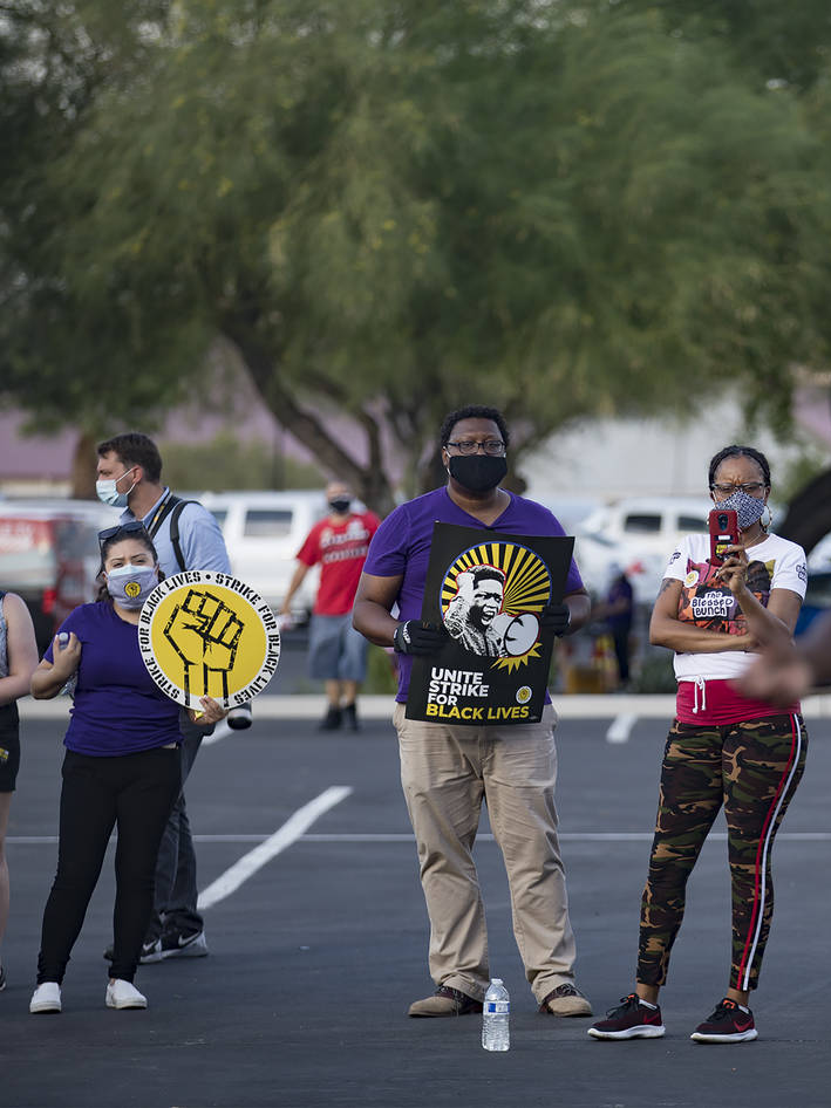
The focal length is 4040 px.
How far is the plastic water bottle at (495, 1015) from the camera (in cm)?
1295.3
